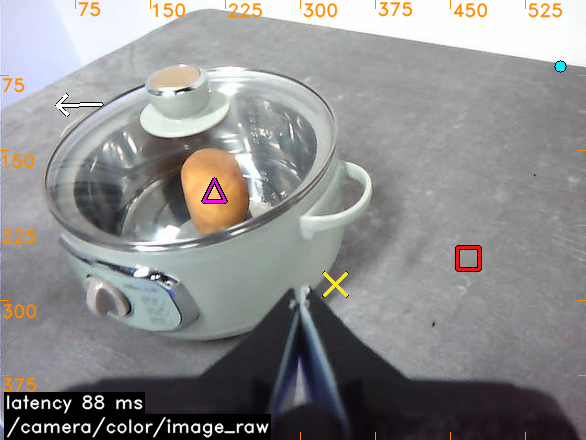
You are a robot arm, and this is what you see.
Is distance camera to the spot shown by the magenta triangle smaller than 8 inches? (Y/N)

N

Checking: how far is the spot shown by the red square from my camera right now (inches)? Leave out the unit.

16

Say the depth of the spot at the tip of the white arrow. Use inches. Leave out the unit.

28

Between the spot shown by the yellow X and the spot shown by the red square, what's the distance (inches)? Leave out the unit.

5

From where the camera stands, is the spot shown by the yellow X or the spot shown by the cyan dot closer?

spot shown by the yellow X

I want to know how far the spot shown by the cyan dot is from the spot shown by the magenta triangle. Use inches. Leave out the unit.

23

